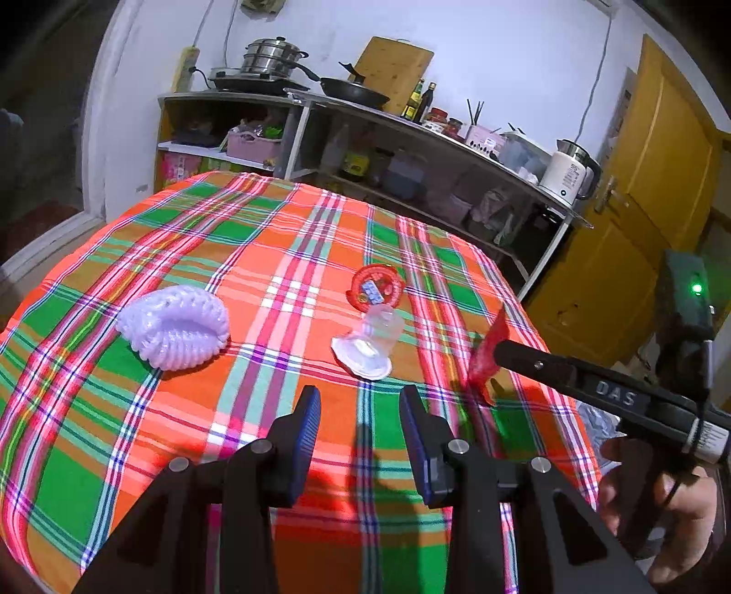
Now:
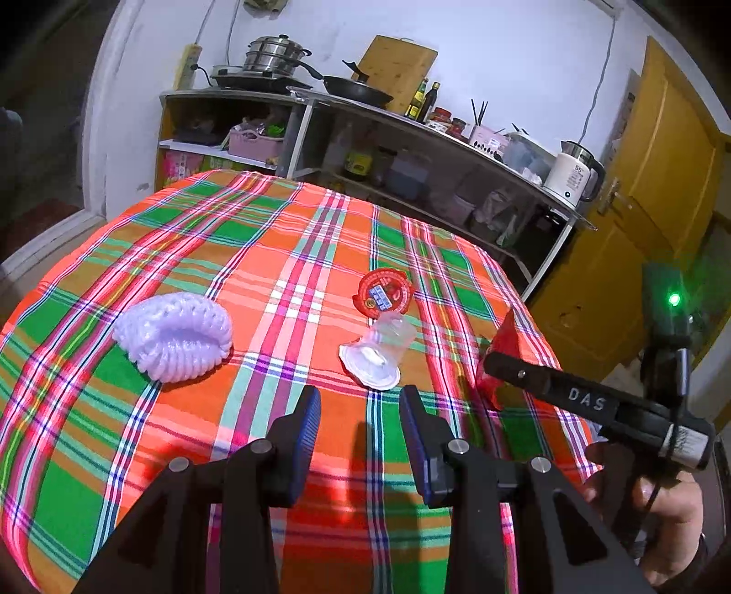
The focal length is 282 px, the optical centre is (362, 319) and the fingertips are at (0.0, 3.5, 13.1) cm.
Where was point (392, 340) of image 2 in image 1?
[384, 333]
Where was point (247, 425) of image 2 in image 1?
[243, 411]
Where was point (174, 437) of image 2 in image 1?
[174, 422]
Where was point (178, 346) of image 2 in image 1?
[178, 336]
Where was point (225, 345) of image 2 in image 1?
[222, 335]
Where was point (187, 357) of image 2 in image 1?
[186, 347]
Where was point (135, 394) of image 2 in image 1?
[137, 382]
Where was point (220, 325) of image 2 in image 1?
[218, 316]
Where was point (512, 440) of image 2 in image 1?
[504, 434]
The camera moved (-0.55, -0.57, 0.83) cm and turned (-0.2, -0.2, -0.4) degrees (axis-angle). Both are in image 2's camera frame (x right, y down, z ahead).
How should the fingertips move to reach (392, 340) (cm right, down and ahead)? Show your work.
Match in image 1: (384, 333)
Lens distortion: small
Corrected for the turn = (384, 333) rotated by (0.2, 0.2, 0.4) degrees = (385, 332)
Disparity in y = 332 − 340 = -8 px, too small to triangulate
Depth ≈ 19.6 cm
Right of the camera = (x − centre x) × depth / focal length = (392 − 362) × 19.6 / 282 = 2.1 cm
Down from the camera = (y − centre y) × depth / focal length = (340 − 319) × 19.6 / 282 = 1.5 cm
Offset = (right, down, depth) − fingertips = (2.1, 1.5, 19.6) − (0.0, 3.5, 13.1) = (2.1, -2.0, 6.5) cm
Is that point where the fingertips would close? no
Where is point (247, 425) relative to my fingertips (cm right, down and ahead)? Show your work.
Match in image 1: (243, 411)
Lens distortion: too large to triangulate
Depth ≈ 13.6 cm
Right of the camera ≈ -6.2 cm
Down from the camera ≈ 5.7 cm
Offset = (right, down, depth) − fingertips = (-6.2, 5.7, 13.6) − (0.0, 3.5, 13.1) = (-6.2, 2.2, 0.5) cm
Is that point where the fingertips would close? no
